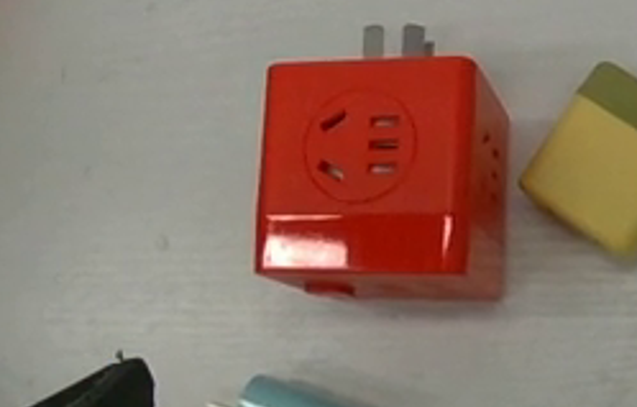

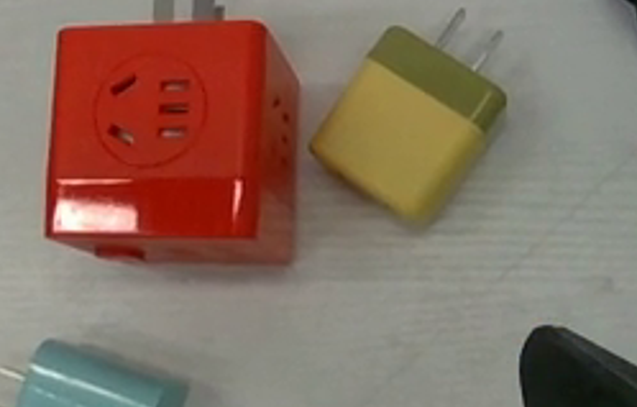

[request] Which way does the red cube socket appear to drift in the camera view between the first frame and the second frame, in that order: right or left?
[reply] Left
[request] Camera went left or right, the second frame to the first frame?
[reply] Left
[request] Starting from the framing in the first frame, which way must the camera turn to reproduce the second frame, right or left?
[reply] Right
